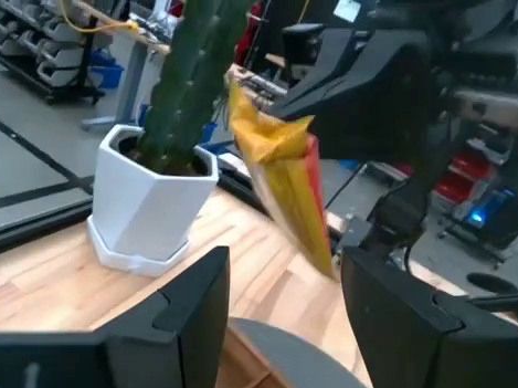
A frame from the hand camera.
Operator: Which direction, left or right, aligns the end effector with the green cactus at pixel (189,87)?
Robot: That's left.
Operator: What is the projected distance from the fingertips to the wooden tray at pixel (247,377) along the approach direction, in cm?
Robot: Around 16.5 cm forward.
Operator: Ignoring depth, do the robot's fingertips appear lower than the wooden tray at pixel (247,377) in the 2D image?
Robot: No.
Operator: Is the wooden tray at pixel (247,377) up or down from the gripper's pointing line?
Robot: For pointing at the wooden tray at pixel (247,377), the required vertical shift in gripper coordinates is down.
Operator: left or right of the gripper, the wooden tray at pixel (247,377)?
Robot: Left, that's it.
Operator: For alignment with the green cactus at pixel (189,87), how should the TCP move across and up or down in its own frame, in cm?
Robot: The gripper should go 7.5 cm left and 4.1 cm up.
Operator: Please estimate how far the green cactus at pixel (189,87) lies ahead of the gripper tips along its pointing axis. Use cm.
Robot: 27.0 cm ahead.
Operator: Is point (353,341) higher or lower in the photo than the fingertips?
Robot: In the photo, point (353,341) appears lower than the fingertips.
